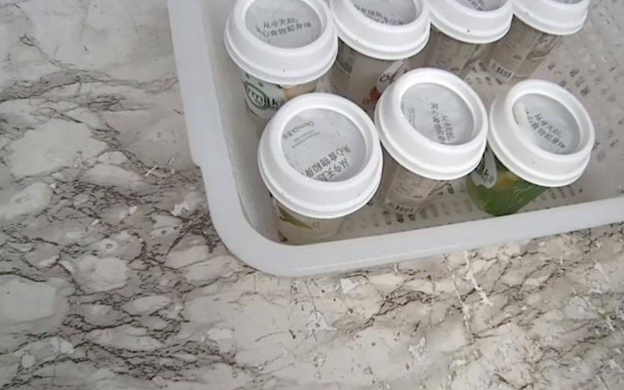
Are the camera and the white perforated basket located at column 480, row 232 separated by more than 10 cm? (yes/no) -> Yes
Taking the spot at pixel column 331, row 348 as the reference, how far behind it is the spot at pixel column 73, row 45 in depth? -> About 8.8 cm
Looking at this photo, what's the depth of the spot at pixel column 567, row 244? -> About 38.7 cm
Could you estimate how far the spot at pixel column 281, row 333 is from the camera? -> About 32.0 cm
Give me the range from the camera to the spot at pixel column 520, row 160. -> About 30.8 cm
